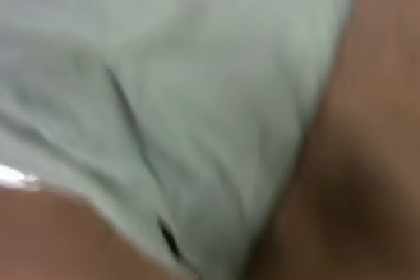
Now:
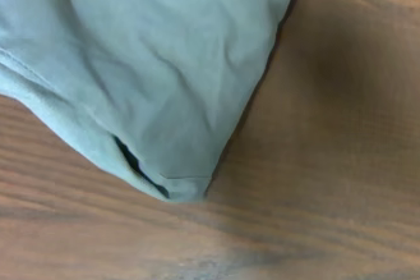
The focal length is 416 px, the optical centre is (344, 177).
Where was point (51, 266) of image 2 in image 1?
out of view
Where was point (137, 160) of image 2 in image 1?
[176, 242]
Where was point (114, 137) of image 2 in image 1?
[158, 217]
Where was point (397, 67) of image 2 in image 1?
[414, 161]
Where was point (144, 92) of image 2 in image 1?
[189, 180]
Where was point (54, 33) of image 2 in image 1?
[118, 132]
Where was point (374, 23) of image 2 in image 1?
[390, 126]
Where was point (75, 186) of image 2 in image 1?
[113, 276]
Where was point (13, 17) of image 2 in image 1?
[87, 120]
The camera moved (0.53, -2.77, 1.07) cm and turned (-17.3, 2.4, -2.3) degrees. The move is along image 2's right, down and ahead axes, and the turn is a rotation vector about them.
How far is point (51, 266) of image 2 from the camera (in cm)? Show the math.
Same point in image 1: out of view, so can't triangulate
Estimated depth: about 24.0 cm
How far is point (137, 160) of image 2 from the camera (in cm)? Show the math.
Same point in image 1: (176, 242)
Lens distortion: small
Without the rotation = (176, 242) rotated by (17.3, -2.4, 2.3) degrees = (155, 108)
Disparity in y = 108 - 160 = -52 px
Pixels from centre = 108 - 177 = -69 px
Depth = (focal length * move down - pixels from centre * move ahead) / disparity = (416 * (-2.77) - (-69) * 1.07) / (-52) = (-1152.32 - (-73.83)) / (-52) = -1078.49 / (-52) = 20.7 cm
